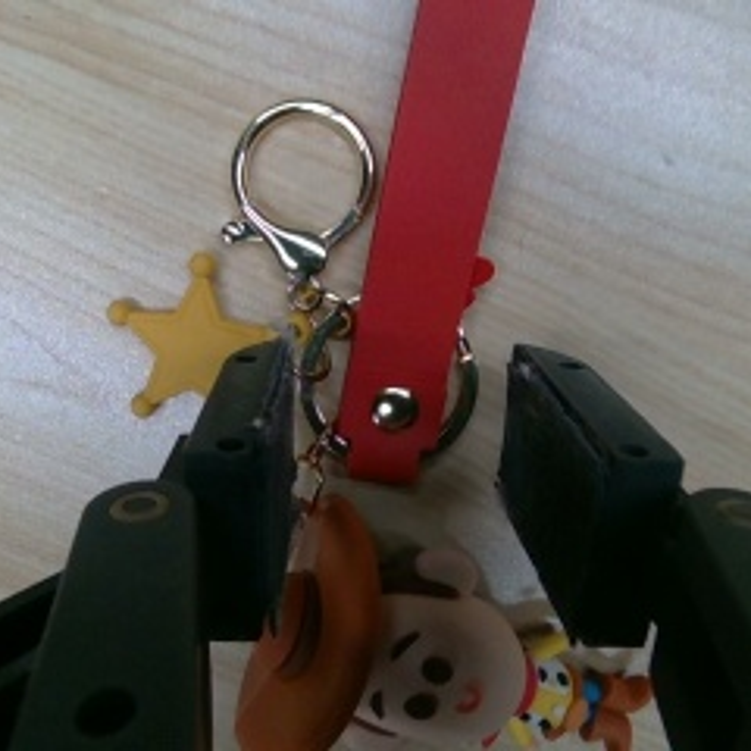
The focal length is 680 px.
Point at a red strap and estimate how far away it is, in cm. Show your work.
Location: (439, 189)
Edge pixels: (377, 225), (475, 245)
Span in the image = sqrt((475 - 377)^2 + (245 - 225)^2) = 100 px
Physical span ≈ 1.4 cm
Distance = focal length * physical span / span in the image = 680 * 1.4 / 100 = 9.5 cm
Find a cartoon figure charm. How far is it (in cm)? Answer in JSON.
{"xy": [402, 649], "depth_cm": 10.2}
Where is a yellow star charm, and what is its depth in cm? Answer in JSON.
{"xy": [192, 336], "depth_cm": 11.7}
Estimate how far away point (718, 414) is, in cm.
11.8
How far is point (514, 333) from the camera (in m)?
0.117
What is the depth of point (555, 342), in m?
0.117
